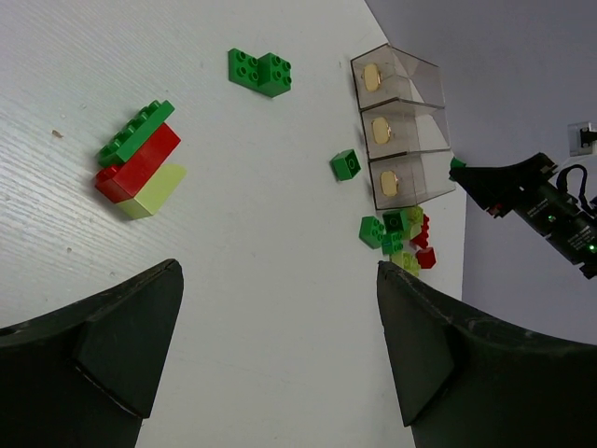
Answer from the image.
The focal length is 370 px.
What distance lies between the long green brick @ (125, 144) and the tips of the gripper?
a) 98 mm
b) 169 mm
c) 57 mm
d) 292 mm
b)
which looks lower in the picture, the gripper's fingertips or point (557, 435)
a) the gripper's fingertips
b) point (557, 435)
b)
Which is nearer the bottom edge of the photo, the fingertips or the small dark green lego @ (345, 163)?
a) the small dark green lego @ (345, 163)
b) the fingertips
b)
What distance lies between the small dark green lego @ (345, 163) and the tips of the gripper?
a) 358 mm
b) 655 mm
a)
